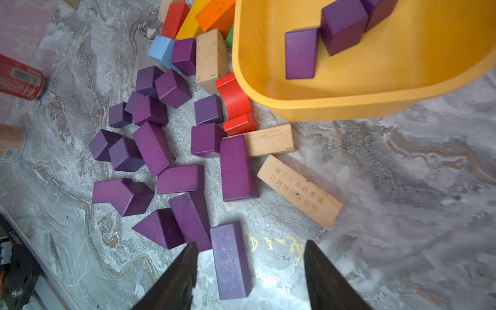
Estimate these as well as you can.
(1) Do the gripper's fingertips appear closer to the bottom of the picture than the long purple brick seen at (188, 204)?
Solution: yes
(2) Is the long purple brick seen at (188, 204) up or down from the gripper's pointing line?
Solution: down
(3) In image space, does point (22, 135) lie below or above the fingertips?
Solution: above
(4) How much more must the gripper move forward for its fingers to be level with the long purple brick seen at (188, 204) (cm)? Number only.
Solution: 8.0
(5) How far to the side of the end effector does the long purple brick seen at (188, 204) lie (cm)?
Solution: 6.5 left
